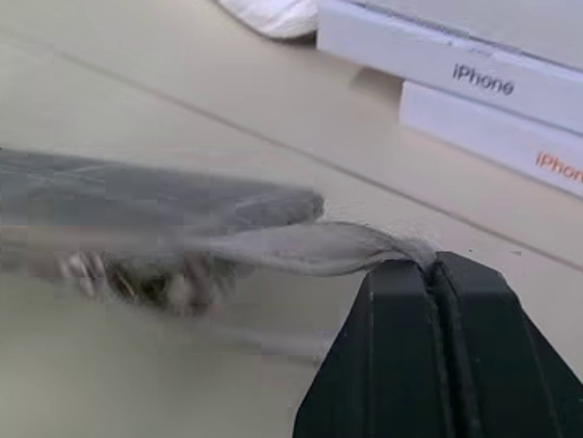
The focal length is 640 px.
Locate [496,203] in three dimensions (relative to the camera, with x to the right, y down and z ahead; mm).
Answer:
(96, -7, 293)

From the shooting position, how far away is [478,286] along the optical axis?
0.077 m

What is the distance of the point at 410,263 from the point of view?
89 mm

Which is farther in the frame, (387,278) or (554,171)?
(554,171)

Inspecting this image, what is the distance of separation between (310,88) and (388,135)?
0.189 feet

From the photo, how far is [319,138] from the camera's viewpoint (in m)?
0.329

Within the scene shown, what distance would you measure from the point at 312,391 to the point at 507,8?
26.2 centimetres

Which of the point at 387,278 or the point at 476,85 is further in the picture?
the point at 476,85

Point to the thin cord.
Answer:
(332,253)

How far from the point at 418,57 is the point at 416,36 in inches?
0.41

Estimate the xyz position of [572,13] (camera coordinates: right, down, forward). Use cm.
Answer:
(12.3, -9.1, 27.1)

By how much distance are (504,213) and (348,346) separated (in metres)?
0.234

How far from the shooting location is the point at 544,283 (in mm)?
253

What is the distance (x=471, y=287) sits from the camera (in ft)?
0.251

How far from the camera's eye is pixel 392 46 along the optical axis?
318mm

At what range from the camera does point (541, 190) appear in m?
0.300

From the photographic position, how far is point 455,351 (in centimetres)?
6.7

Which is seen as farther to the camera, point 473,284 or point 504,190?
point 504,190
